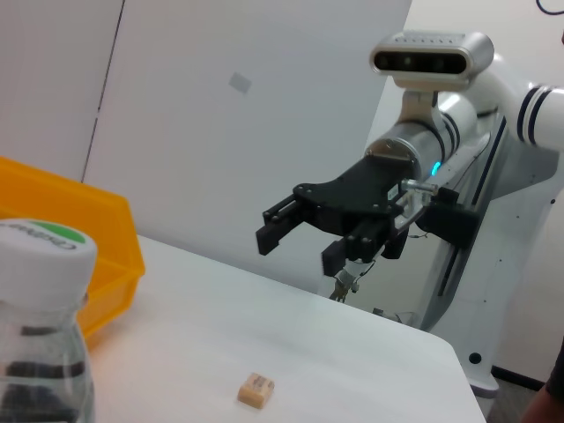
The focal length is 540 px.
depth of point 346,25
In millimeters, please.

764 millimeters.

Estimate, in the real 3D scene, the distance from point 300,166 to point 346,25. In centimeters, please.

21.0 centimeters.

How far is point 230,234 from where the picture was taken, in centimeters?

82.8 centimeters.

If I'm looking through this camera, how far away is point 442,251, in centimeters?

207.0 centimeters.

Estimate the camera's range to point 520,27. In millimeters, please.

2654 millimeters.

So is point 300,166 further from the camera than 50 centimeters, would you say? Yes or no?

Yes.

